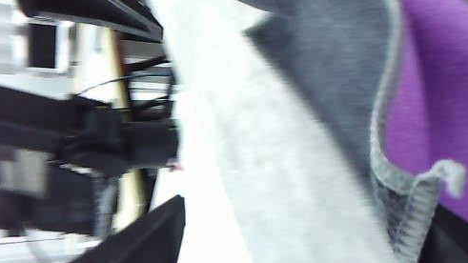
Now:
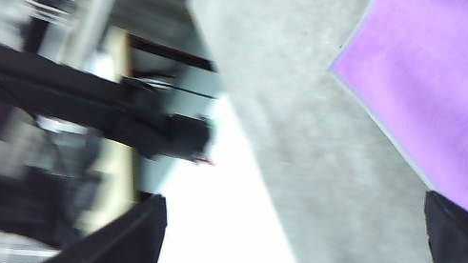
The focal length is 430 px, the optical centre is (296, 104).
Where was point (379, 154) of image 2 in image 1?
[310, 161]
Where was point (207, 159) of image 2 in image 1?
[180, 166]
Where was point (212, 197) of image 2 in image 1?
[188, 205]
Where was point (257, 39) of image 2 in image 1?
[198, 28]
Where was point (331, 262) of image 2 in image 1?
out of view
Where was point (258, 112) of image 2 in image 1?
[209, 112]
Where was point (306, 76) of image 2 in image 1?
[239, 69]
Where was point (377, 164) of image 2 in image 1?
[309, 173]
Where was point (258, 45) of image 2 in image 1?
[199, 34]
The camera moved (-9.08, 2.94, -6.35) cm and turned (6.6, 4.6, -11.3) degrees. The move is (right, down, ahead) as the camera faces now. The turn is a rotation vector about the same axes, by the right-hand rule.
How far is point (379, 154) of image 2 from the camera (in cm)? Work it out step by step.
Same point in image 1: (310, 161)
Lens distortion: small
Corrected for the turn = (310, 161) rotated by (-6.6, -4.6, 11.3) degrees = (259, 211)
Disparity in x = 259 − 379 = -120 px
Pixels from centre = 259 − 296 = -37 px
Depth = (focal length × move right − pixels from centre × move ahead) ÷ disparity = (430 × (-9.08) − (-37) × (-6.35)) ÷ (-120) = (-3904.4 − 234.95) ÷ (-120) = -4139.35 ÷ (-120) = 34.5 cm
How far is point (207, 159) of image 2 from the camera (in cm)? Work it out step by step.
Same point in image 1: (180, 166)
Lens distortion: small
Corrected for the turn = (180, 166) rotated by (-6.6, -4.6, 11.3) degrees = (124, 191)
Disparity in x = 124 − 207 = -83 px
Pixels from centre = 124 − 296 = -172 px
Depth = (focal length × move right − pixels from centre × move ahead) ÷ disparity = (430 × (-9.08) − (-172) × (-6.35)) ÷ (-83) = (-3904.4 − 1092.2) ÷ (-83) = -4996.6 ÷ (-83) = 60.2 cm
